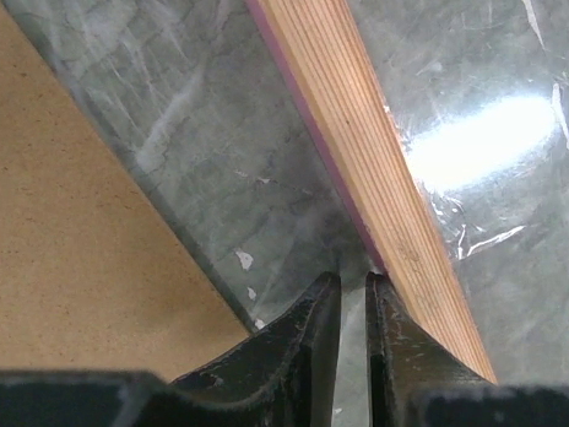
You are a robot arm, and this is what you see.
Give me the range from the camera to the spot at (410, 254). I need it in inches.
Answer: 5.5 in
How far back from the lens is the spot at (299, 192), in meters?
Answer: 0.140 m
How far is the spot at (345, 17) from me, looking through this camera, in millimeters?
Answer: 119 mm
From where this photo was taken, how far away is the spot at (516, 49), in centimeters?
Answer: 13.8 cm
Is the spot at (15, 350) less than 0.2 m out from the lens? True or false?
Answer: true
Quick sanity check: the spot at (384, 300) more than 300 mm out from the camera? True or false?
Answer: false
